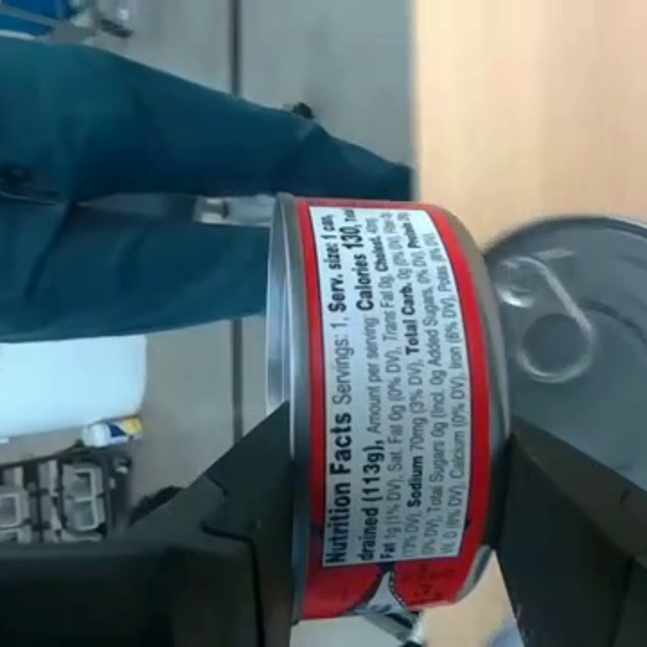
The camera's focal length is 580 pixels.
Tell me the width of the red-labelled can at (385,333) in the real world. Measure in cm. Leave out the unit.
3
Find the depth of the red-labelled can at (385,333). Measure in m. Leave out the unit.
0.09
